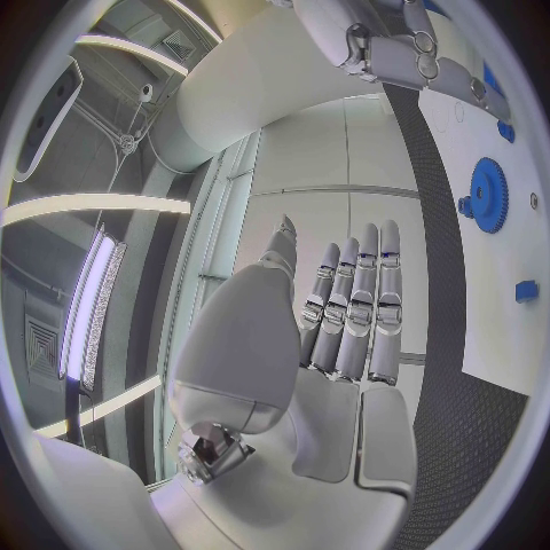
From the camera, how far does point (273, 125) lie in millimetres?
1354

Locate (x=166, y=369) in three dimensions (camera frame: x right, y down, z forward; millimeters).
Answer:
(-1311, 880, 1461)

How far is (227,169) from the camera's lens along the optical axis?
188.3 centimetres

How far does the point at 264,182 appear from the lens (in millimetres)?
1250

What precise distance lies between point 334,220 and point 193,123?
141.9 cm

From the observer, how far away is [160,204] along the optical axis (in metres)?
1.077

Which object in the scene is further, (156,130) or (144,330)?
(144,330)

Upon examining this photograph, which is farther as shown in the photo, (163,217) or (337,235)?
(163,217)

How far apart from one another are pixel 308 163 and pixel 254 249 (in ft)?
2.223

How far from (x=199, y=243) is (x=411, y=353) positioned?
2108 millimetres

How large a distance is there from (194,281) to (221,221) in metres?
0.674

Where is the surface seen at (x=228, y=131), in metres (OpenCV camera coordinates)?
(-0.456, -1.092, 1.186)

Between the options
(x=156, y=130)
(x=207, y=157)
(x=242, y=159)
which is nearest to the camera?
(x=156, y=130)

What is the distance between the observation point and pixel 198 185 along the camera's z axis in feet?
5.429

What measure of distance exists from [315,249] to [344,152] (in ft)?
2.093

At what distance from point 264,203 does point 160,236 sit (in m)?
1.474

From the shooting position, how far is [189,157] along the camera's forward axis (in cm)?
140.9

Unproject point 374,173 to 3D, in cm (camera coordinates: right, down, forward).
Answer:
(63.3, -54.2, 82.8)

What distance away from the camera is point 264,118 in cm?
110.0

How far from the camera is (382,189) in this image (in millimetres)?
797

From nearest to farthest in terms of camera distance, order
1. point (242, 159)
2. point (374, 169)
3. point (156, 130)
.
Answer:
1. point (374, 169)
2. point (156, 130)
3. point (242, 159)

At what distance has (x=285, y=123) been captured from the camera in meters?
1.278
